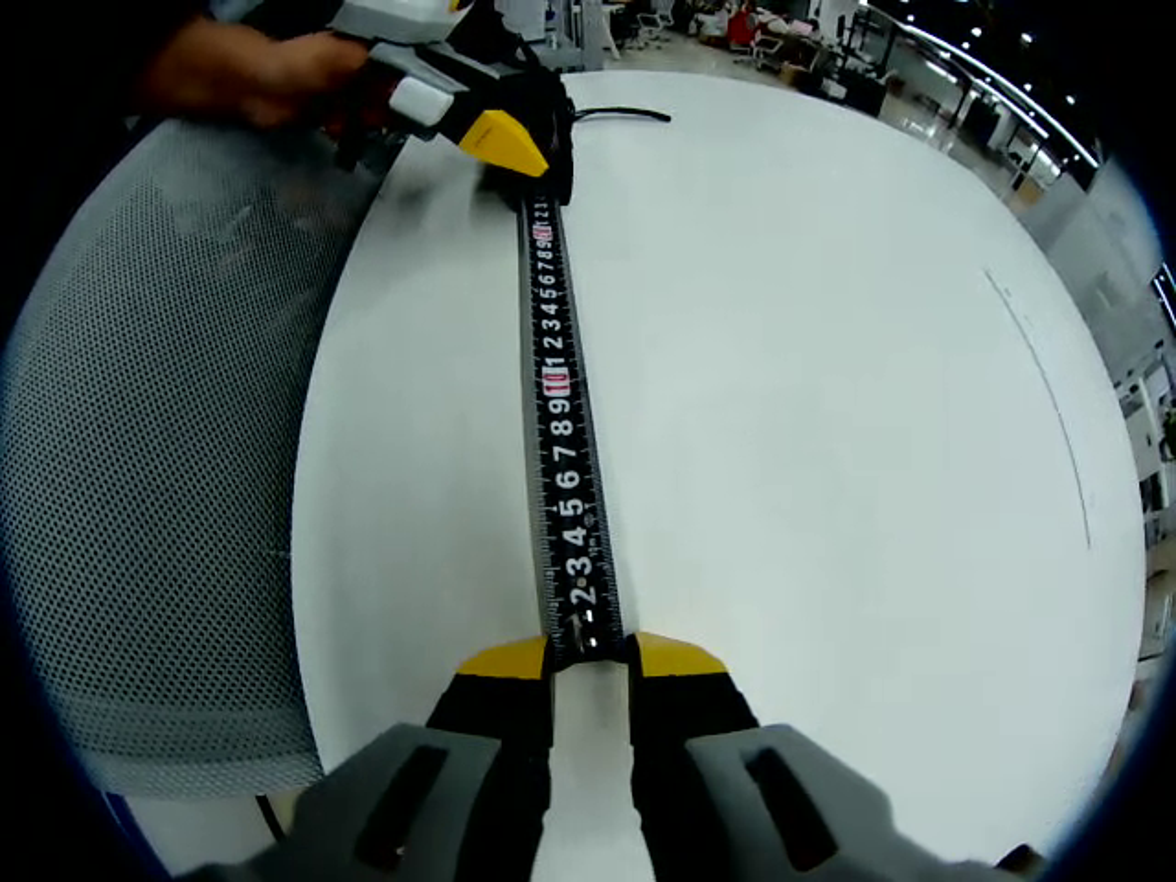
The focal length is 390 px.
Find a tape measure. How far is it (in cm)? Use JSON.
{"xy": [570, 522], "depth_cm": 12.6}
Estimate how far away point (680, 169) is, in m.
0.227
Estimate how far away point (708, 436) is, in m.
0.153
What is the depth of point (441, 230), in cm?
20.8
